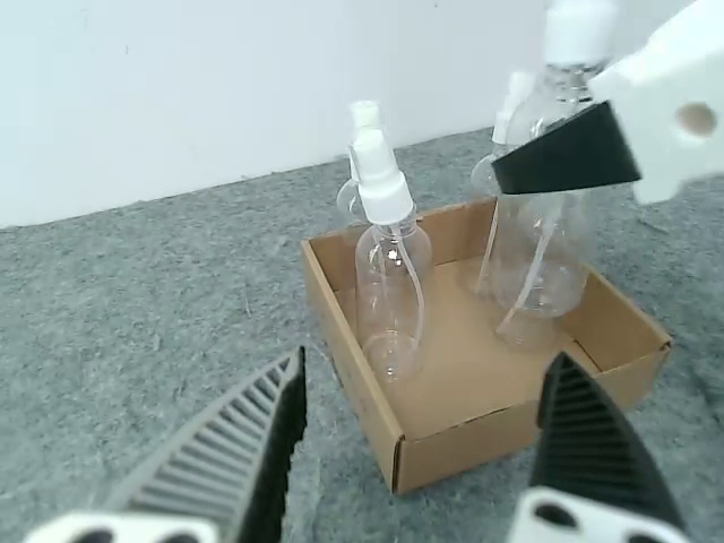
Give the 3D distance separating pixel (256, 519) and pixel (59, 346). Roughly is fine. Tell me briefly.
Roughly 275 mm in a straight line.
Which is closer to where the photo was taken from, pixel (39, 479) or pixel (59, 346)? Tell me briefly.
Pixel (39, 479), it seems.
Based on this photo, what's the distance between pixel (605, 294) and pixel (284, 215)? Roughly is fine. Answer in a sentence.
That's roughly 223 mm.
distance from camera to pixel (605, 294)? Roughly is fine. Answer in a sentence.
It's 270 mm away.
